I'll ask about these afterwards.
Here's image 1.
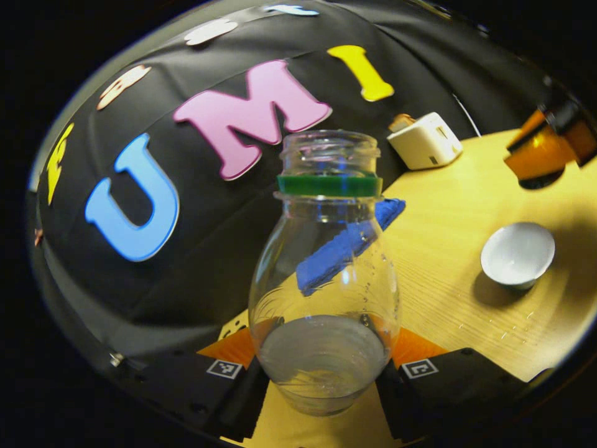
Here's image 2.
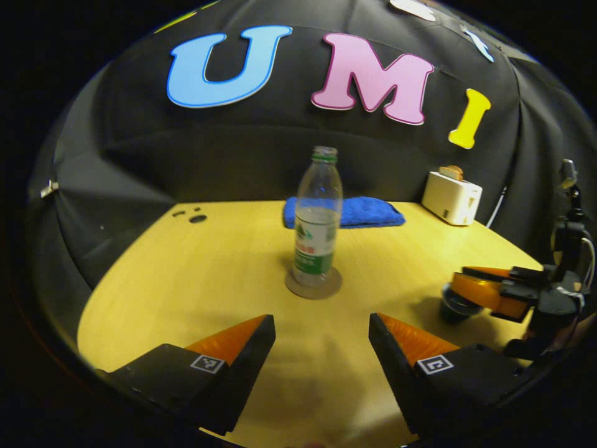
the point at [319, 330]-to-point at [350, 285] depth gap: 3 inches
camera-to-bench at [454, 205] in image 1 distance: 12 inches
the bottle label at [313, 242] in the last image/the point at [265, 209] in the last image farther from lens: the point at [265, 209] in the last image
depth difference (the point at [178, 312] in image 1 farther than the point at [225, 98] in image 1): 4 inches
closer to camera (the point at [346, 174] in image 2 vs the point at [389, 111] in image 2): the point at [389, 111] in image 2
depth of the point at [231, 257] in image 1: 21 inches
